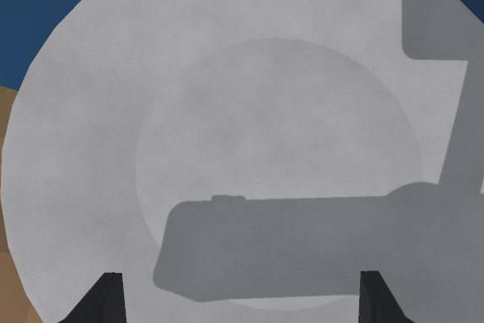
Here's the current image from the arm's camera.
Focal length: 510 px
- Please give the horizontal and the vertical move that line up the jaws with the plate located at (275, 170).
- right: 1.0 cm, then up: 1.6 cm
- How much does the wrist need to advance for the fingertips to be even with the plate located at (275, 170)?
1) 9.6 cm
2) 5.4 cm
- 1) 9.6 cm
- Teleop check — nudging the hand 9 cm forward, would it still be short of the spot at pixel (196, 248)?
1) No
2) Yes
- 1) No
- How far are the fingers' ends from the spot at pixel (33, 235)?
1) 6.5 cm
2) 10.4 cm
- 2) 10.4 cm
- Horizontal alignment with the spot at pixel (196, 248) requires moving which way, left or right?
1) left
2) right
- 1) left
